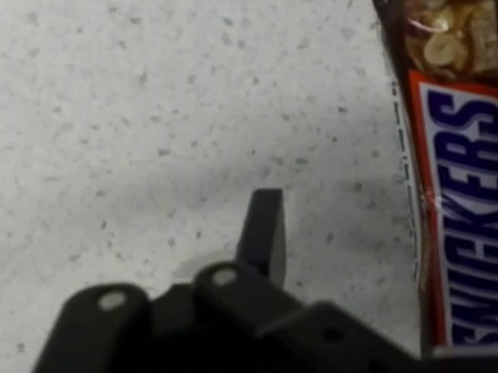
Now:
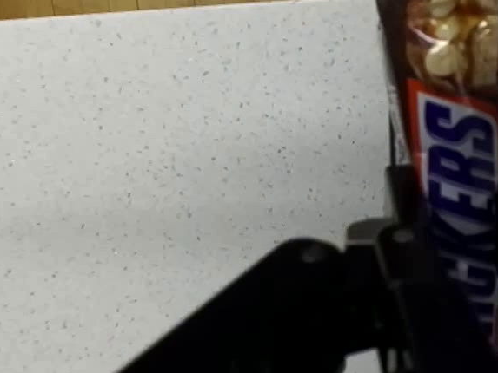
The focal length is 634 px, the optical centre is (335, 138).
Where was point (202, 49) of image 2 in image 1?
out of view
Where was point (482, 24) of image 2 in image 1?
moved
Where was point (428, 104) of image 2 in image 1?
moved
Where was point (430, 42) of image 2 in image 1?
moved
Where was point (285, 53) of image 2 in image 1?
out of view
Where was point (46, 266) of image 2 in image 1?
out of view
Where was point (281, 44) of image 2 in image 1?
out of view
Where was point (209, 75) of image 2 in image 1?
out of view
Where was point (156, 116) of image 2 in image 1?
out of view
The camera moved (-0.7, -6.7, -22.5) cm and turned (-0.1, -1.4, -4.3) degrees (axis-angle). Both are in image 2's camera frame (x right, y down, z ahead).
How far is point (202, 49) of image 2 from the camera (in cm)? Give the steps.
Same point in image 1: out of view, so can't triangulate
Estimated depth ≈ 38.5 cm
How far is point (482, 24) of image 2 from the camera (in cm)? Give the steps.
Same point in image 1: it moved, so can't triangulate
Estimated depth ≈ 13.9 cm
